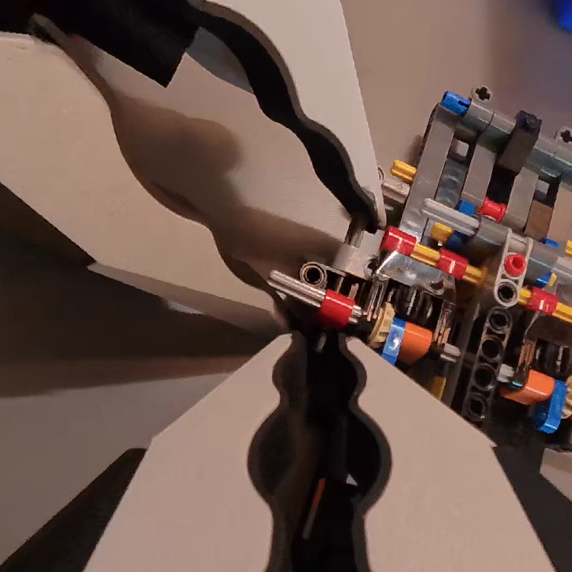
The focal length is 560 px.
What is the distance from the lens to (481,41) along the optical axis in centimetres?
22.4

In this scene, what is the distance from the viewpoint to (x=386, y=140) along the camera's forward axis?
20.1 cm

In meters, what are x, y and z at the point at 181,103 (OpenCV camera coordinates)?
(-0.032, -0.054, 0.191)

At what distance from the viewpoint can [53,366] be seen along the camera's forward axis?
0.505ft

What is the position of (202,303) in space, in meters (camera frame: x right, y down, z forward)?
(-0.020, 0.006, 0.142)

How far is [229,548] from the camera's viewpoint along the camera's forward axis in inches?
2.79

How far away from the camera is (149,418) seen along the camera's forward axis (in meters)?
0.153

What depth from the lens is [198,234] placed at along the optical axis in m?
0.131

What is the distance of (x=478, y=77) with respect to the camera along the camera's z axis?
218 millimetres

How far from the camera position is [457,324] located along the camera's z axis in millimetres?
158

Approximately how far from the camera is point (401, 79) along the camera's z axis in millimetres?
211

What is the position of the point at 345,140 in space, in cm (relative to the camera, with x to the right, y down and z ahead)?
(1.5, -3.2, 14.1)
